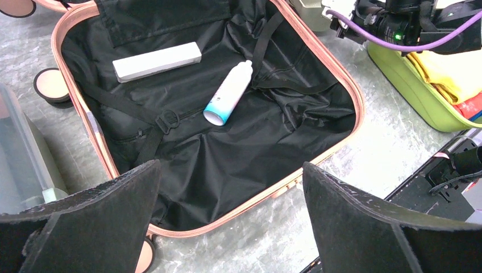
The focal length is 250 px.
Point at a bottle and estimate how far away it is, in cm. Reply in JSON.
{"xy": [218, 110], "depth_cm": 43.5}
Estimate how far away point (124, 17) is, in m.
0.425
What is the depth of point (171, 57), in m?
0.478
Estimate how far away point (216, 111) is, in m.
0.434
